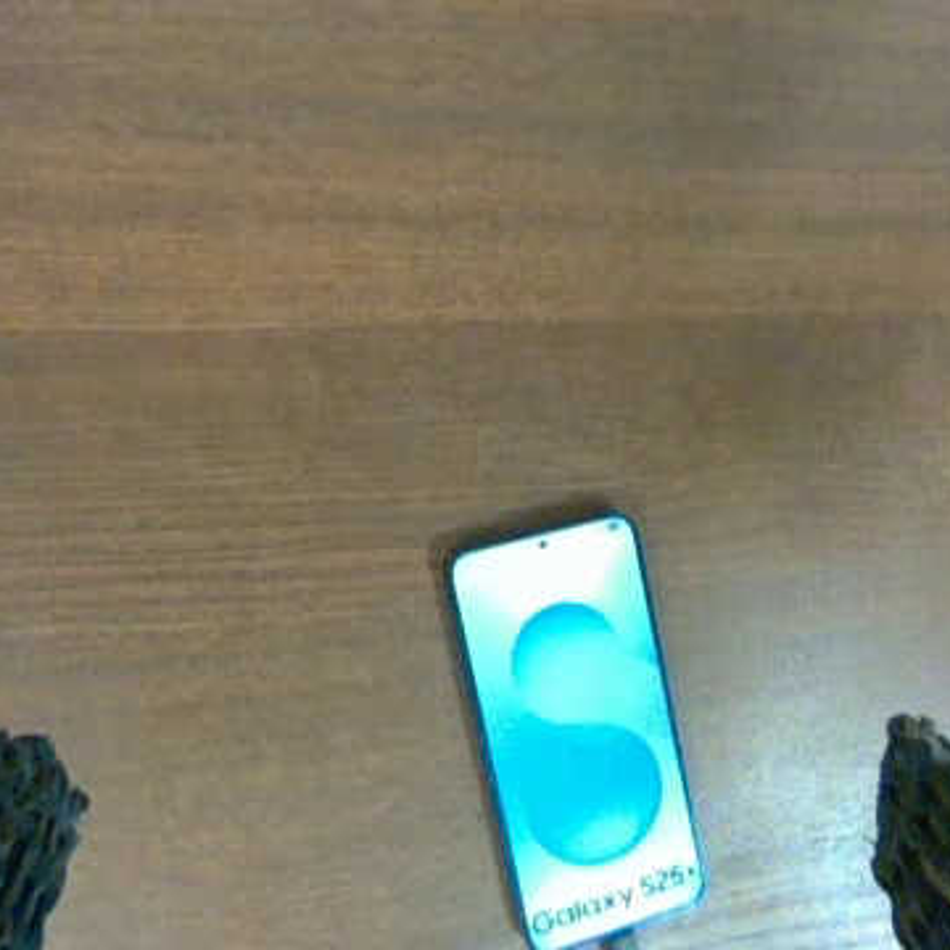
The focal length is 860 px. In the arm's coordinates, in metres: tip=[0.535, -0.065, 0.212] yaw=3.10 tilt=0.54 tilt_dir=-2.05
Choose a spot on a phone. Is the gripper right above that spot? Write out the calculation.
Phone: pixel (550, 589)
Going straight down, the gripper lands at: (326, 584)
Offset right in the image ≈ 0.081 m
Offset up in the image ≈ -0.002 m
Image right, in the arm's axes = (cos(yaw), sin(yaw)) = (cos(3.10), sin(3.10)) = (-0.999, 0.042)
Image up, in the arm's axes = (-sin(yaw), cos(yaw)) = (-0.042, -0.999)
Move = offset right · image right + offset up · image up = 0.081 · (-0.999, 0.042) + (-0.002) · (-0.042, -0.999) = (-0.081, 0.005) m
New position = tip + move = (0.535, -0.065) + (-0.081, 0.005) = (0.454, -0.060) m
Distance to move = √((-0.081)² + 0.005²) = 0.081 m
Lined up (within 0.02 m)? 0.081 ≥ 0.02, so no
